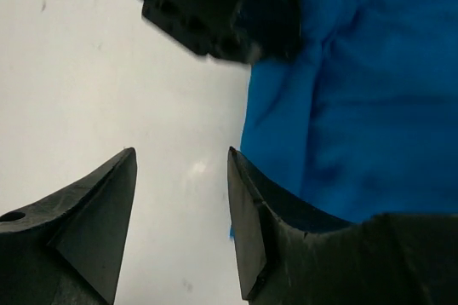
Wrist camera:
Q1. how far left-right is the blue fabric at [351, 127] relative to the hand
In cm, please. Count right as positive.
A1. 10.1

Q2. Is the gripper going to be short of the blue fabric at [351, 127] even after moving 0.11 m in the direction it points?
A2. no

